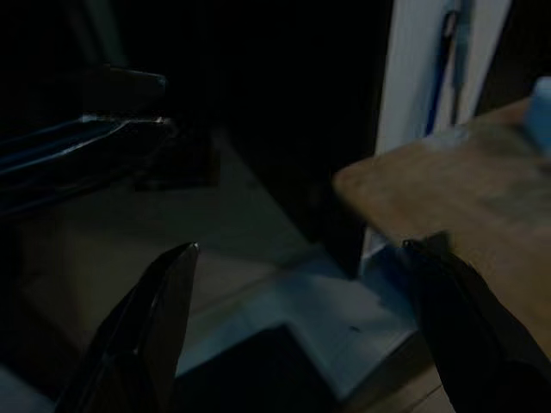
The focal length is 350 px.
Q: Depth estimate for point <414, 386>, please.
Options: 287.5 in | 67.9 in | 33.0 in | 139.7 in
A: 33.0 in
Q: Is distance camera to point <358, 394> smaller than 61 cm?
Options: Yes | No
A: No
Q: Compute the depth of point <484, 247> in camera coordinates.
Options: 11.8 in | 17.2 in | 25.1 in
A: 11.8 in
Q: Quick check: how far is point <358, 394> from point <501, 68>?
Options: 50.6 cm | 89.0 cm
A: 89.0 cm
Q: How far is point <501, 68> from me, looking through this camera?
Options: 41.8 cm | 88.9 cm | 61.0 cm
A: 88.9 cm
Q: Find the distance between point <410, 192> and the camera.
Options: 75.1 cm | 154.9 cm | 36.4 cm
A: 36.4 cm
